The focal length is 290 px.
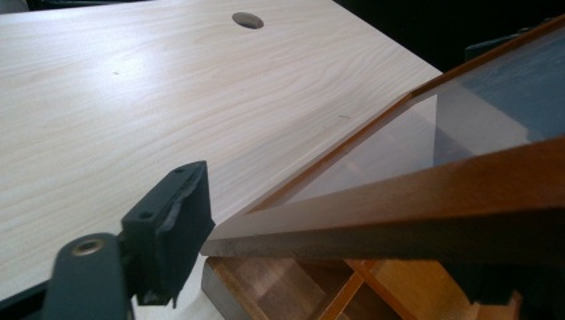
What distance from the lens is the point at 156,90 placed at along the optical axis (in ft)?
0.97

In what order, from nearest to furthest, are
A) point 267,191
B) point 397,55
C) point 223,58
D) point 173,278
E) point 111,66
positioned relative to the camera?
point 173,278 < point 267,191 < point 111,66 < point 223,58 < point 397,55

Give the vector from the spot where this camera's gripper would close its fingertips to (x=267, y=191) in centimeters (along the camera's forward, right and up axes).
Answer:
(14.1, -2.3, -2.1)

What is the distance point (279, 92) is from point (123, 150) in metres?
0.18

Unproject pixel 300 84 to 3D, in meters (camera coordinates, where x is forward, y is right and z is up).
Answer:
(0.371, 0.025, 0.096)

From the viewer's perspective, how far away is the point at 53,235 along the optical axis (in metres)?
0.19

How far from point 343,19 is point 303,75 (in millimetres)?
245

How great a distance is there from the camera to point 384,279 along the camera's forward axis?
0.22 metres

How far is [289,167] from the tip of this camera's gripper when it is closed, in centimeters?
16.7

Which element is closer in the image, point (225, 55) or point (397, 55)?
point (225, 55)

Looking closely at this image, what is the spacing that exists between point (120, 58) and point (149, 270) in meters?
0.32

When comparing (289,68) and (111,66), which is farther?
(289,68)

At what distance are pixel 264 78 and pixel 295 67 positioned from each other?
5.8 cm

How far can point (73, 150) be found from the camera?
0.752 ft

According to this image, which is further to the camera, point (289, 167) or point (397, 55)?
point (397, 55)

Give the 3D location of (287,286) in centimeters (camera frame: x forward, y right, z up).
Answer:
(20.5, 0.4, -9.0)

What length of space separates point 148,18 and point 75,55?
11.7 cm

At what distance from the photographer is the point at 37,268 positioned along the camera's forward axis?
0.17 metres

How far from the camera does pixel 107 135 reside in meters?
0.25

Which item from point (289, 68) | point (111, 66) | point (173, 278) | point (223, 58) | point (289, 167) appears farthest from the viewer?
point (289, 68)

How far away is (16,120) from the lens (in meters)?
0.23

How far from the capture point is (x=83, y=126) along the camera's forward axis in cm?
24.6

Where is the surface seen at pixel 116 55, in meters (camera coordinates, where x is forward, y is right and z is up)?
(0.313, -0.180, 0.114)

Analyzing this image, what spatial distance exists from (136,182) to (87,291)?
196 millimetres

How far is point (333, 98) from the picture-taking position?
37.3 centimetres

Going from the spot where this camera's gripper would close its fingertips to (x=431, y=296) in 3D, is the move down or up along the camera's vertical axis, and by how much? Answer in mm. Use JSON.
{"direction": "down", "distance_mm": 100}

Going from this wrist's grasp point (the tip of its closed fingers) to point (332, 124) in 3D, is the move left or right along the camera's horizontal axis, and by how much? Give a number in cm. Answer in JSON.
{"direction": "right", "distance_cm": 4.9}
